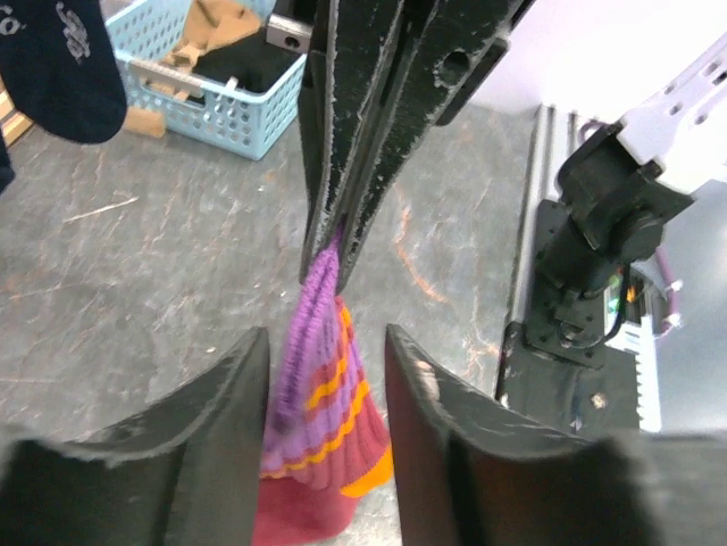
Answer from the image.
Would the test x < width / 2 evaluate to true for the light blue plastic basket near column 239, row 122?
yes

Should a person facing the camera turn right to look at the light blue plastic basket near column 239, row 122?
yes

